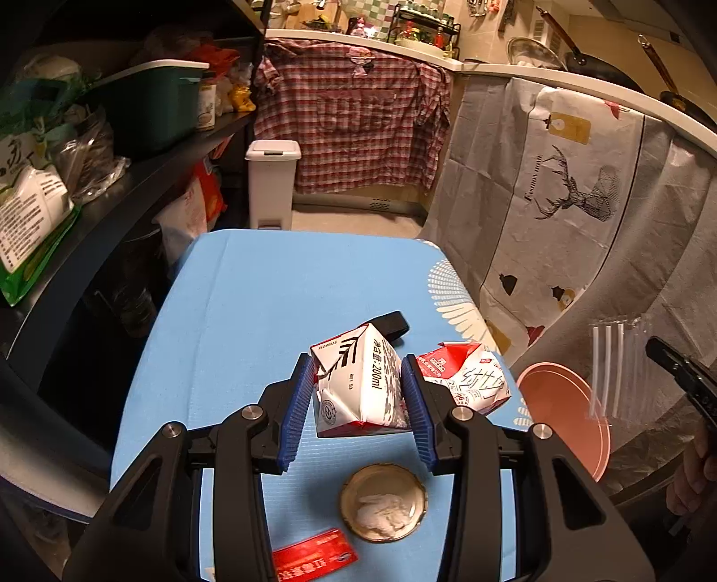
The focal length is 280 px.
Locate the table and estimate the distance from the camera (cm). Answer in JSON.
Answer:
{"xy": [278, 296], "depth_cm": 36.3}

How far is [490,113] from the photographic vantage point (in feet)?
2.343

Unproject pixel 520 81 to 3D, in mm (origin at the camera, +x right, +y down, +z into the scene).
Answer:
(469, -608, 518)

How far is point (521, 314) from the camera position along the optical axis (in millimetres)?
644

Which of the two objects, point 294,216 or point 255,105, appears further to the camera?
point 294,216

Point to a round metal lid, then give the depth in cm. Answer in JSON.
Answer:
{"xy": [383, 502], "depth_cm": 17.8}

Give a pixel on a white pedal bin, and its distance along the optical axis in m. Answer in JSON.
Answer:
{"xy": [271, 184], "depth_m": 0.895}

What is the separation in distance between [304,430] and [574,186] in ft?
2.169

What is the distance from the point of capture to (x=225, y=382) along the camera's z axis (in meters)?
0.253

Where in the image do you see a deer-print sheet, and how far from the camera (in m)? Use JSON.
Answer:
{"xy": [574, 188], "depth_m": 0.433}

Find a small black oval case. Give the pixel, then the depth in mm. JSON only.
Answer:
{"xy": [392, 323], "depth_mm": 320}

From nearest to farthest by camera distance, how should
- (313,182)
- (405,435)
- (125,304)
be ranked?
(405,435) < (125,304) < (313,182)

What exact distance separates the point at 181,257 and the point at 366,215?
97.5 cm

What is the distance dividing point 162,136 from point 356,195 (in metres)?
1.036

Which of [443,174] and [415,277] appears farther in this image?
[443,174]

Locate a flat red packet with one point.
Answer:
[314,555]

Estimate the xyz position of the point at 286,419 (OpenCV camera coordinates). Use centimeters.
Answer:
(-2.2, 3.9, 7.5)

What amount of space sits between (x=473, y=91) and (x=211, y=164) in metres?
0.982

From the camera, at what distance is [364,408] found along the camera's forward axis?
3.75 inches

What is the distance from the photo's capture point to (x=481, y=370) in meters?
0.136

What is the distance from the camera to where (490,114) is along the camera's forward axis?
2.343 ft

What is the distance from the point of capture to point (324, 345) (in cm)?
12.5

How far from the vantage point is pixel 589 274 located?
444mm
